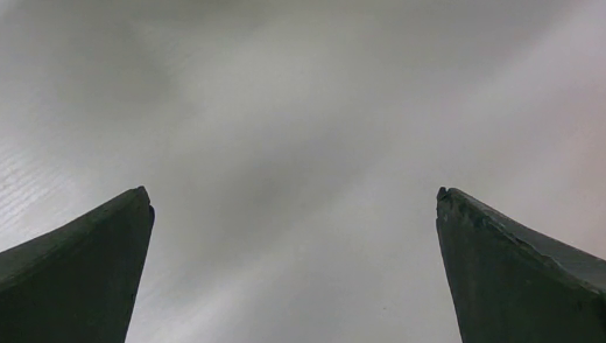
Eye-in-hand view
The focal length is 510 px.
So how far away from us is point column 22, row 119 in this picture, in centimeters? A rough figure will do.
25 cm
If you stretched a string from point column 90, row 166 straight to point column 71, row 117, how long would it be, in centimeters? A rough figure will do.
3 cm
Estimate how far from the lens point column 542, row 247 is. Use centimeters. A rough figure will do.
10 cm
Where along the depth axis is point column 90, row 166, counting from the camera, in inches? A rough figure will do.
10 in
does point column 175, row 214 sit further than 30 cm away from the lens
no
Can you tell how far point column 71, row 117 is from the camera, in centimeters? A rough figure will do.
25 cm
